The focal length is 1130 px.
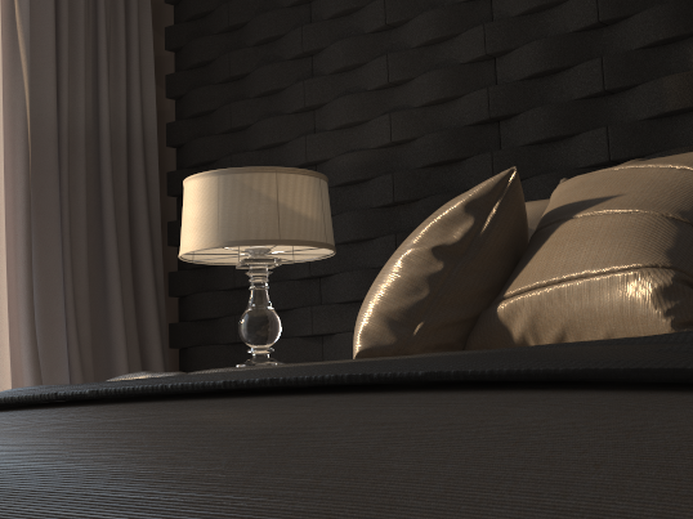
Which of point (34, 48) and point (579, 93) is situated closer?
point (579, 93)

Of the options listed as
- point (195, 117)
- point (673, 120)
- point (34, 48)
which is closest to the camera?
point (673, 120)

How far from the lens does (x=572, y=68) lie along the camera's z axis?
3.22 metres

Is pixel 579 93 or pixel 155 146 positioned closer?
pixel 579 93

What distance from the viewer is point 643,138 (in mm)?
3042

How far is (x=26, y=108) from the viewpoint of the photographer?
4021mm

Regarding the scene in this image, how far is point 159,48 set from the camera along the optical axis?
15.6 ft

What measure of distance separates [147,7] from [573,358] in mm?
3992

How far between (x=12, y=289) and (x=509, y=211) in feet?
7.84

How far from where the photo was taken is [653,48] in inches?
120

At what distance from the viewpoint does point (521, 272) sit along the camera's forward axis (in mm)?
2057

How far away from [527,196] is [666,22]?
64cm

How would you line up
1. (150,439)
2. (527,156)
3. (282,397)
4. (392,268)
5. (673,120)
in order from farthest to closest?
(527,156) > (673,120) > (392,268) > (282,397) > (150,439)

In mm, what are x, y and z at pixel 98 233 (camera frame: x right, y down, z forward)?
(-941, -100, 4332)

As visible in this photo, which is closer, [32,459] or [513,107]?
[32,459]

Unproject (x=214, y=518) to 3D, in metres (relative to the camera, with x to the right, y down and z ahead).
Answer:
(-0.10, 0.20, 0.88)

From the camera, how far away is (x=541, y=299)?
1.97 m

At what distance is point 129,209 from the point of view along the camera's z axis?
4.49 metres

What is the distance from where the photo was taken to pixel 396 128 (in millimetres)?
3658

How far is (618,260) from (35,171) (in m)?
2.75

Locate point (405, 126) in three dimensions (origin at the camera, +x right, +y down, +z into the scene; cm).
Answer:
(19, -43, 364)

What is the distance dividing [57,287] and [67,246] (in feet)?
0.54

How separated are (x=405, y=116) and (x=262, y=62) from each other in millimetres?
789
